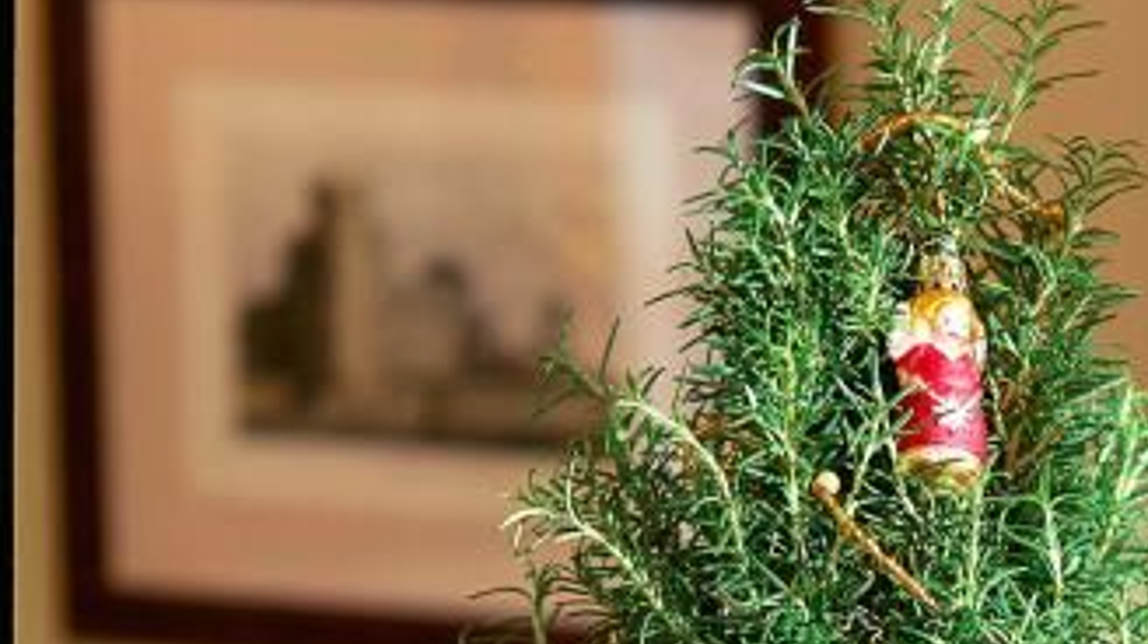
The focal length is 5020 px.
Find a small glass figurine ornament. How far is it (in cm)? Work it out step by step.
Pixel: (939, 376)
Edges: (939, 246), (946, 484)
Size in the image = √((946 - 939)² + (484 - 246)²) = 238 px
Actual size ≈ 5.8 cm
Depth = focal length × actual size / size in the image = 5020 × 5.8 / 238 = 122.3 cm
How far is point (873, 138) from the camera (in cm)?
123.7
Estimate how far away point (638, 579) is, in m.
1.230
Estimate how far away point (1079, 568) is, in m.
1.229
